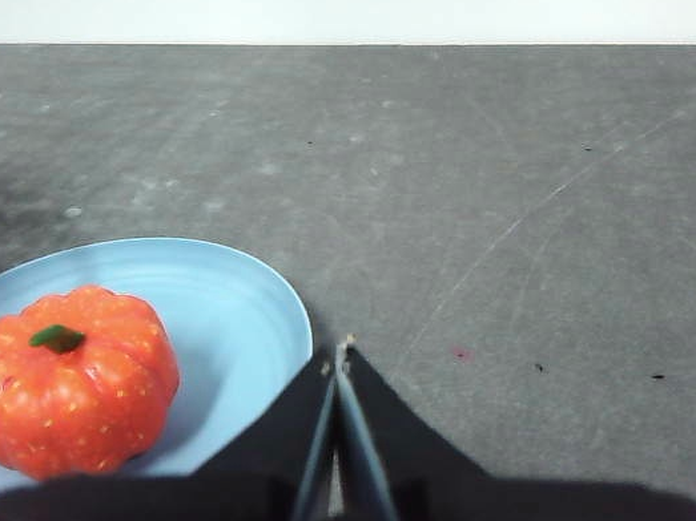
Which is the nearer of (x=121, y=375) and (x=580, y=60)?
(x=121, y=375)

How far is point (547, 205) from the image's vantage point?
406 millimetres

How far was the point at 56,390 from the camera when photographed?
0.22 m

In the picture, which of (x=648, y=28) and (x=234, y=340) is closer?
(x=234, y=340)

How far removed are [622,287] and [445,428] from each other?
5.56 inches

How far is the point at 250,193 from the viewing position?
440 mm

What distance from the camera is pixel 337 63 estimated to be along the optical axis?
0.68 metres

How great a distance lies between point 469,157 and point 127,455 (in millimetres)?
336

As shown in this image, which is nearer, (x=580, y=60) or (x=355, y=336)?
(x=355, y=336)

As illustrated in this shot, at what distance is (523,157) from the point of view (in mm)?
465

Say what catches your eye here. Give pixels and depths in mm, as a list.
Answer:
- blue plate [238, 309]: 324 mm
- orange pumpkin [69, 382]: 220 mm

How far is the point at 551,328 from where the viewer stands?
31.1cm

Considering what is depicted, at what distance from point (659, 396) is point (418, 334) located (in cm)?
11.2

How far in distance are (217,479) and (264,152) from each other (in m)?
0.46

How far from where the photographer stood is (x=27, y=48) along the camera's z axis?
782 mm

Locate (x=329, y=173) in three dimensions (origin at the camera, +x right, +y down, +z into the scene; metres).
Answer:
(-0.014, -0.067, 0.460)

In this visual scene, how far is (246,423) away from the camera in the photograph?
0.27 m

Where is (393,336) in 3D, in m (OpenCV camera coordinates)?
(0.023, 0.040, 0.311)
